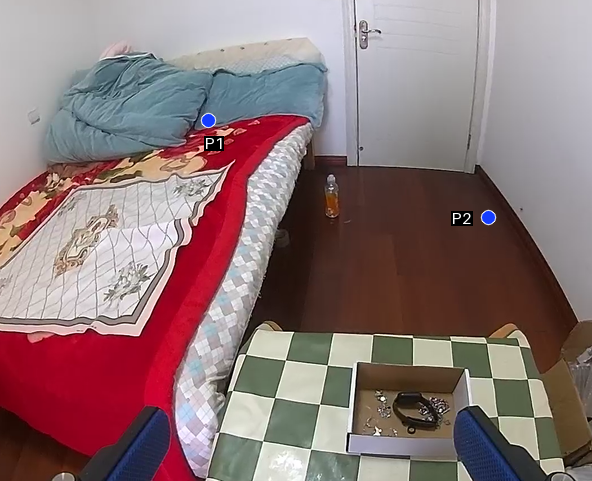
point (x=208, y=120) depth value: 6.3 feet
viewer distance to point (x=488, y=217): 5.8 feet
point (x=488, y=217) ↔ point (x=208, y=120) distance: 5.6 feet
